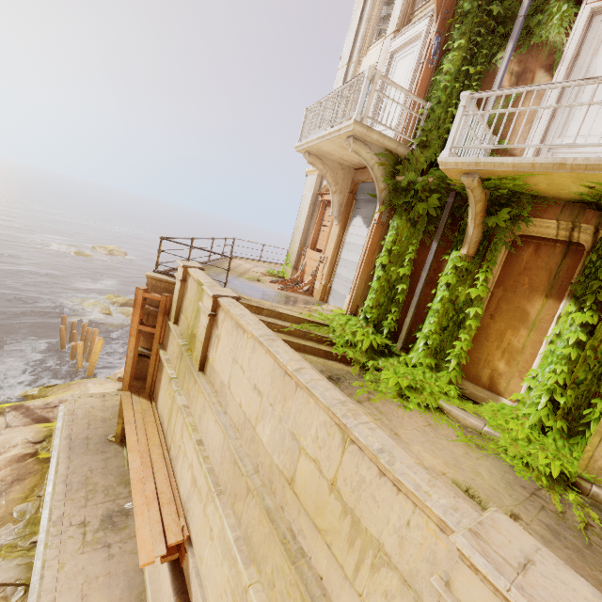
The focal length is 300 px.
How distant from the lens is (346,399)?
296 centimetres

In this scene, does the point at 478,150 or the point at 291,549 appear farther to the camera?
the point at 478,150

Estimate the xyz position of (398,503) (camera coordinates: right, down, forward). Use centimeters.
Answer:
(71, 147, 219)

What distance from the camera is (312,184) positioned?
12.2 m

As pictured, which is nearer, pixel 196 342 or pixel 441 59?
pixel 196 342

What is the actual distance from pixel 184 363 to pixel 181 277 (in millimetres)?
2196

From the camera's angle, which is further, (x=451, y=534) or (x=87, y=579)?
(x=87, y=579)

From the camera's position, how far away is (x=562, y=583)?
1.59 metres

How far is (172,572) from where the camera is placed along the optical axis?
16.6 feet

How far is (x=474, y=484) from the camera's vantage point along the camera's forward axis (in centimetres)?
407

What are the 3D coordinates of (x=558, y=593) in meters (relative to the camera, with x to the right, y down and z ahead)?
(1.31, 1.48, 1.53)

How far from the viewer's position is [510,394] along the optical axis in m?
6.21

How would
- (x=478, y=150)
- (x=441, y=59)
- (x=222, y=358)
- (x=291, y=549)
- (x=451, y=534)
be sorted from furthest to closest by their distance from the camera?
(x=441, y=59)
(x=478, y=150)
(x=222, y=358)
(x=291, y=549)
(x=451, y=534)

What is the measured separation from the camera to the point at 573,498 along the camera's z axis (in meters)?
4.23

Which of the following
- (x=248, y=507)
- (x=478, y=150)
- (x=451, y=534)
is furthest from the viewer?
(x=478, y=150)

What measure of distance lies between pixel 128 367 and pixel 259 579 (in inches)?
263

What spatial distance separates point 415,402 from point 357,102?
661 centimetres

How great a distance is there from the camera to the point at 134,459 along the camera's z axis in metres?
6.30

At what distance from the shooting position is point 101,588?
18.3 ft

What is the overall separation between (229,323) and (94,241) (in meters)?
64.7

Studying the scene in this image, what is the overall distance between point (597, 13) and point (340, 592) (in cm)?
956

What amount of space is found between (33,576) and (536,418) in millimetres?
9959

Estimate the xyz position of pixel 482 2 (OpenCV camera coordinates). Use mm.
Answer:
(4002, -6600, 6652)
